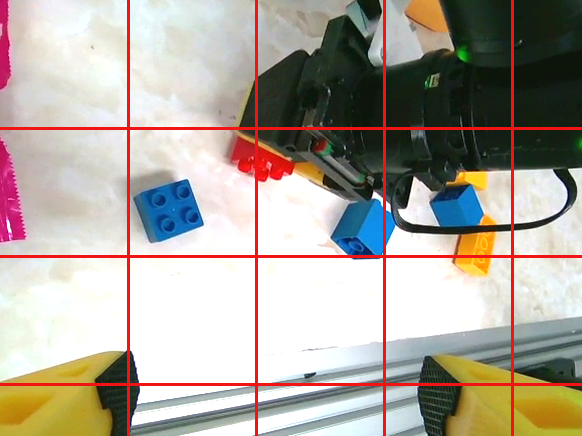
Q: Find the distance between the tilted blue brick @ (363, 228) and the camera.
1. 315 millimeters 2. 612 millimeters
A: 1
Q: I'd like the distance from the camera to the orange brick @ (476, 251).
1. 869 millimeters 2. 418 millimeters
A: 2
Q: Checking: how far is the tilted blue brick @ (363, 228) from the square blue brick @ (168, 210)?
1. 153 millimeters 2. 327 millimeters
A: 1
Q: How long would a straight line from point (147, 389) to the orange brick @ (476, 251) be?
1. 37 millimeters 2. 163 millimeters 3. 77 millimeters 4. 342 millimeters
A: 4
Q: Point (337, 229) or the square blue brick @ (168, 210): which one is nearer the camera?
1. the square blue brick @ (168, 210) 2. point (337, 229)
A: 1
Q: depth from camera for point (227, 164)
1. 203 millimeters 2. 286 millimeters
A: 2
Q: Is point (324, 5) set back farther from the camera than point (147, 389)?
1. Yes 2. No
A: 1
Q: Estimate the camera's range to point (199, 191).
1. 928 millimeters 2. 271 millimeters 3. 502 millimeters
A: 2
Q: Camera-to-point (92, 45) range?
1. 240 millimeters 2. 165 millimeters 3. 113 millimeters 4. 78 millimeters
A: 1
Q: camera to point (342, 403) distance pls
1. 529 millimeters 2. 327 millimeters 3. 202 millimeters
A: 2
